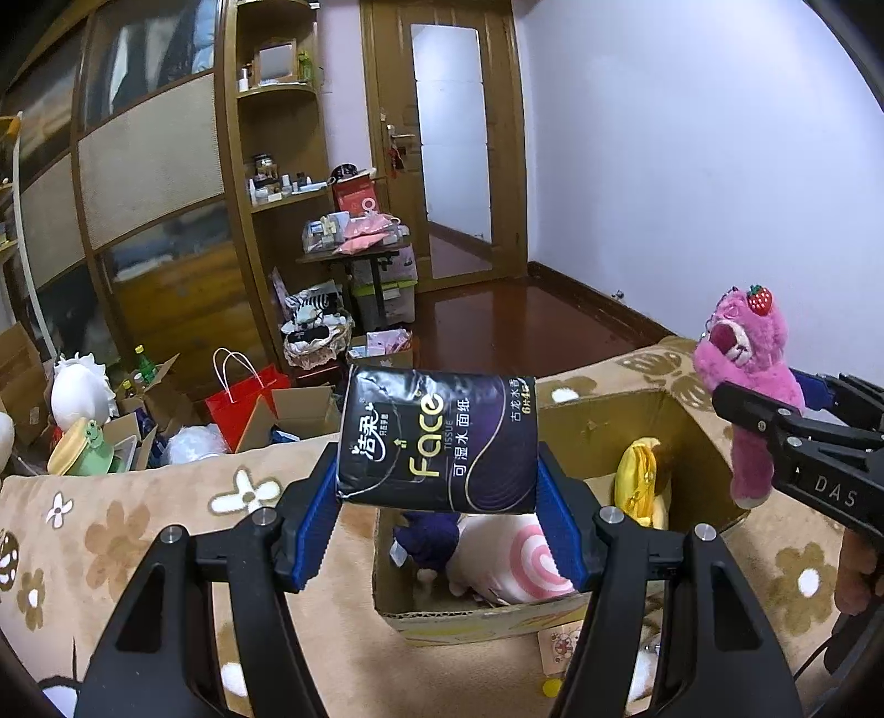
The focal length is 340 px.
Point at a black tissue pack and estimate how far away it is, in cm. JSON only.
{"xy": [440, 439], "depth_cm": 10.2}
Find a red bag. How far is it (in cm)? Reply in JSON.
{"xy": [243, 395], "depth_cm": 77.7}
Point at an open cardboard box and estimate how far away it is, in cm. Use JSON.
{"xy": [597, 420], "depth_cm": 26.2}
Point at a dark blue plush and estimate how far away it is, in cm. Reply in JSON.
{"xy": [431, 539], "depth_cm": 20.4}
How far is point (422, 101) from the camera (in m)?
1.48
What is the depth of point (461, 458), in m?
0.10
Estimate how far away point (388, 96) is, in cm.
137.2
